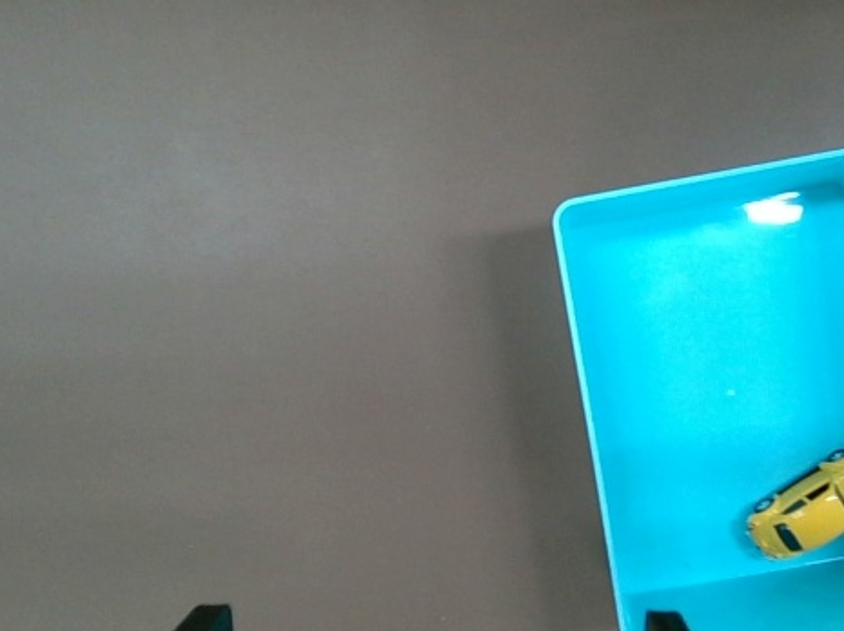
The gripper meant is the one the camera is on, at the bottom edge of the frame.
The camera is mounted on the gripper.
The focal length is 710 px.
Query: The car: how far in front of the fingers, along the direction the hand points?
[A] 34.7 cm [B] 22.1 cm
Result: [A]
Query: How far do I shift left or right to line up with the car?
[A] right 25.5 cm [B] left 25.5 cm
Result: [A]
